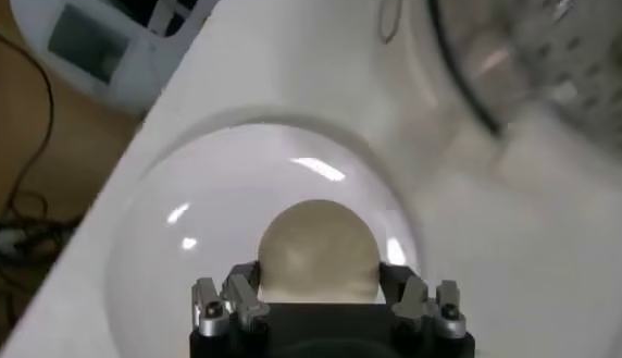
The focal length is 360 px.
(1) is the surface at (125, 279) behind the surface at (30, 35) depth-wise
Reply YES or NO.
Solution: NO
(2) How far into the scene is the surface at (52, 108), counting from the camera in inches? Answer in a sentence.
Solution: Seen from the camera, the surface at (52, 108) lies at a depth of 41.1 inches.
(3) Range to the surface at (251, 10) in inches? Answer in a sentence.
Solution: The z-distance from the camera to the surface at (251, 10) is 15.1 inches.
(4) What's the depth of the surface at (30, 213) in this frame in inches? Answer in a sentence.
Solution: The distance between the lens and the surface at (30, 213) is 41.2 inches.
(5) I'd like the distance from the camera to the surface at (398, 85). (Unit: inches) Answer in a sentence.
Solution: The distance between the lens and the surface at (398, 85) is 15.7 inches.
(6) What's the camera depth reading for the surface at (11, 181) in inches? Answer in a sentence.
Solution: The camera is separated from the surface at (11, 181) by 41.1 inches.
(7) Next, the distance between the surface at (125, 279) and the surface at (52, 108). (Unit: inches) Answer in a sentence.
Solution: The straight-line distance between the surface at (125, 279) and the surface at (52, 108) is 37.8 inches.
